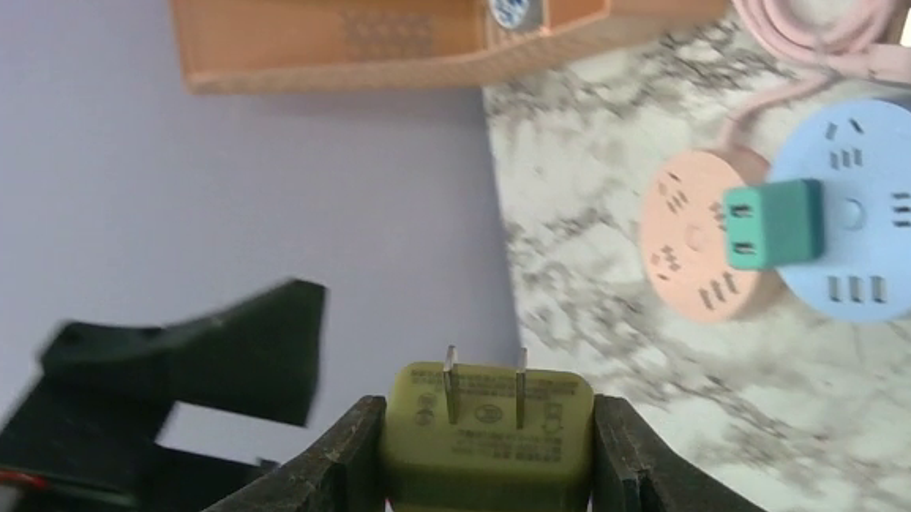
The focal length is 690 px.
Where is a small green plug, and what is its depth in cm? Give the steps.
Location: (774, 210)
Edge pixels: (727, 228), (823, 222)
Size in the image = sqrt((823 - 727)^2 + (228 - 222)^2) = 96 px
Real size: about 4.8 cm
Depth = focal length * real size / size in the image = 690 * 4.8 / 96 = 34.5 cm
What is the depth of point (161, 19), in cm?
58.7
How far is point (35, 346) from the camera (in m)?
0.559
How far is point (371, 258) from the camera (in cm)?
68.4
